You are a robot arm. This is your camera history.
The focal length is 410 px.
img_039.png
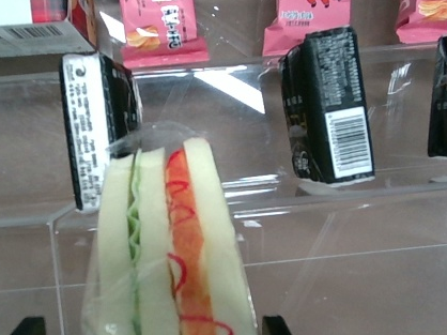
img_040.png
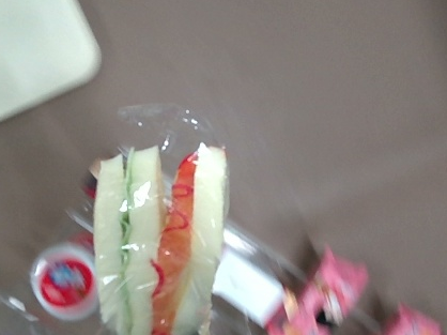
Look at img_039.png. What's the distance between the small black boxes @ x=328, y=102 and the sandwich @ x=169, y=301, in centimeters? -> 12.5
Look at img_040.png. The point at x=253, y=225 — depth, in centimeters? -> 51.0
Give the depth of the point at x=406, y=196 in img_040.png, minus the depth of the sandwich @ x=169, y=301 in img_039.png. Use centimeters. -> 40.5
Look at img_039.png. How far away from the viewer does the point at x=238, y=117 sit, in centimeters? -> 33.9
